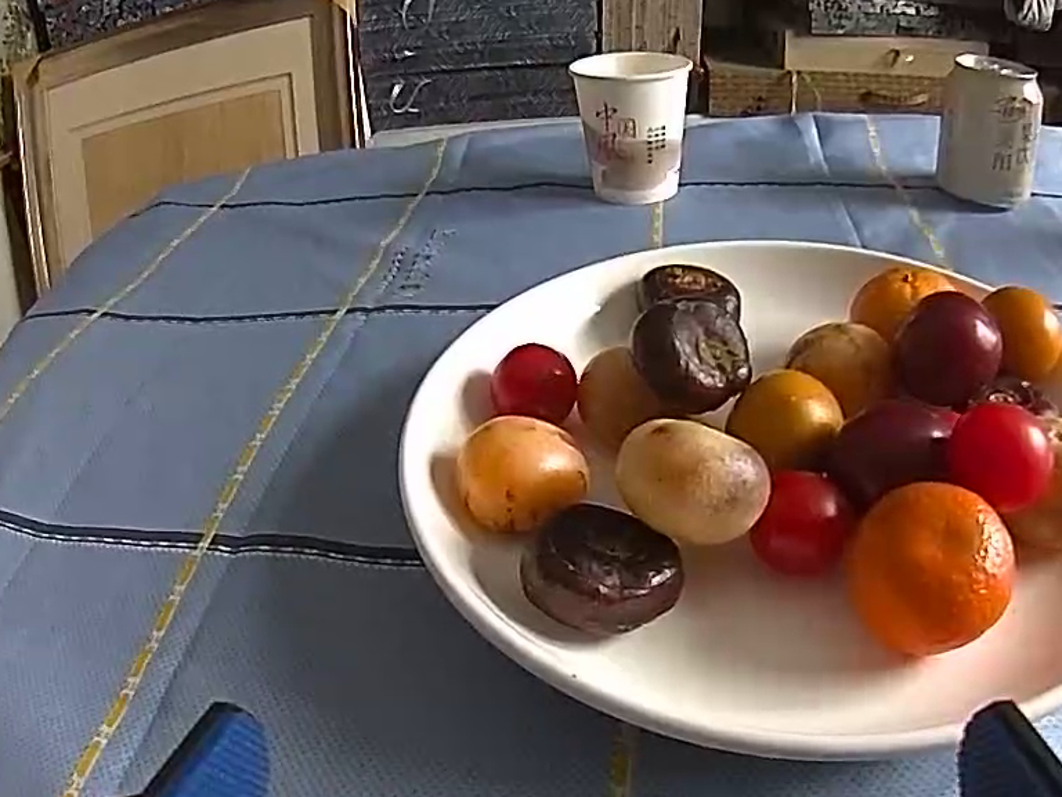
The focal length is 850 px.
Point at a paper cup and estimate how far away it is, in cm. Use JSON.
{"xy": [634, 123], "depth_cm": 45.8}
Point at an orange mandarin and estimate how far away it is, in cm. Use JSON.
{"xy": [932, 566], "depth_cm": 20.0}
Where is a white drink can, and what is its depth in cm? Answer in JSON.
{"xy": [990, 130], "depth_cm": 44.9}
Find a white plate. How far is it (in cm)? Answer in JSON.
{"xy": [764, 682], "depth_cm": 21.6}
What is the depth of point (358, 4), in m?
1.167
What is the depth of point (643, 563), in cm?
22.6
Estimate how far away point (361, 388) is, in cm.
35.2
